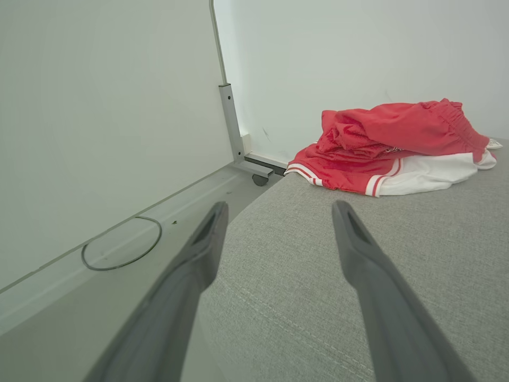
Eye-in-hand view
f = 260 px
Any idea how wide the garment is (cm)? A rough figure will do. 12
The length of the garment is what (cm)? A rough figure will do. 28
